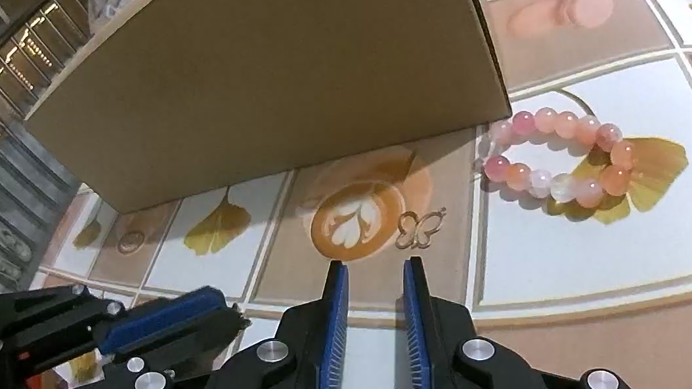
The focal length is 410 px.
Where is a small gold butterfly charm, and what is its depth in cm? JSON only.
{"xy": [416, 231], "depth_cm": 14.9}
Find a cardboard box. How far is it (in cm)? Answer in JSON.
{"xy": [328, 27], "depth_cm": 13.6}
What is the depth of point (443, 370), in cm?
7.4
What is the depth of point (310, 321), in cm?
9.0
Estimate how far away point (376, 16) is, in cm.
13.1
